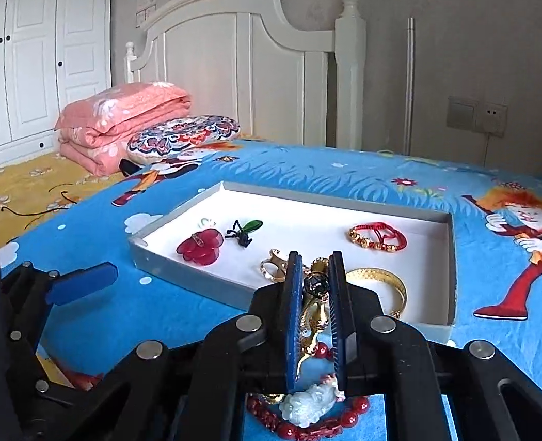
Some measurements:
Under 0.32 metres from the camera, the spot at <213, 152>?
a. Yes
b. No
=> b
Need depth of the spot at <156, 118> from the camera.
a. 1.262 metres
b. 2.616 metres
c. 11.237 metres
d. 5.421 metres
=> a
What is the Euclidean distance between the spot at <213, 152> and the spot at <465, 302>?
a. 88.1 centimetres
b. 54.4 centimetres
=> b
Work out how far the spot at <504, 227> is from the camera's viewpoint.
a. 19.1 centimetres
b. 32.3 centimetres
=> b
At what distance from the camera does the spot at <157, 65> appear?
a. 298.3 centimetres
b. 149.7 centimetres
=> b
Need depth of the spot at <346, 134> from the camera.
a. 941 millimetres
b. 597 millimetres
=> a
